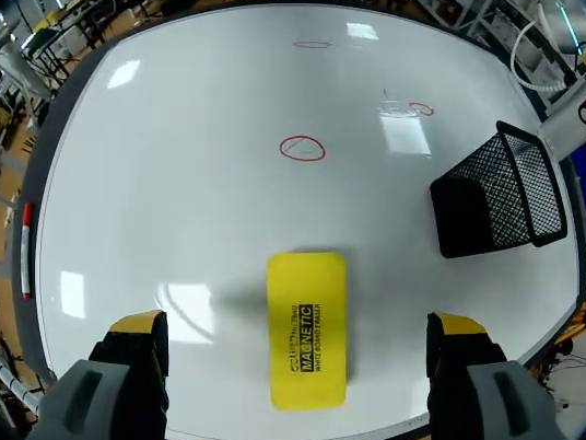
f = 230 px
Measured from the camera, point (194, 115) is 19.7 cm away.
Relative to the camera, point (317, 114) sits at a depth of 19.8 cm.
The camera is separated from point (211, 139) by 19.0 cm.
distance from point (317, 114) to point (468, 259) is roughly 19.8 cm
Point (335, 155) appears at a camera distance of 18.8 cm.
